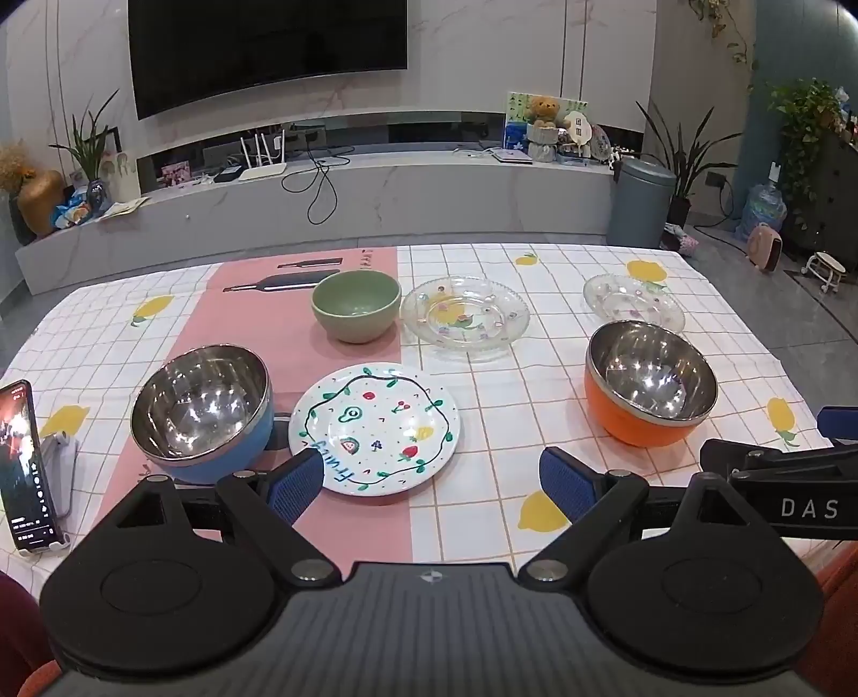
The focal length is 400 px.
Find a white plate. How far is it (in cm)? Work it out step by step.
Location: (376, 427)
Edges: (289, 437), (461, 422)
Size in the image = sqrt((461 - 289)^2 + (437 - 422)^2) = 173 px
True size: about 14.2 cm
Distance from the camera = focal length * true size / size in the image = 400 * 14.2 / 173 = 32.8 cm
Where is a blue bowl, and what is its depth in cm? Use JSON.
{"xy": [201, 410], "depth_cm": 29.4}
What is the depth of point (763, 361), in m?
0.407
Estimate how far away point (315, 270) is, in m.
0.542
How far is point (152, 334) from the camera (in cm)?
43.9
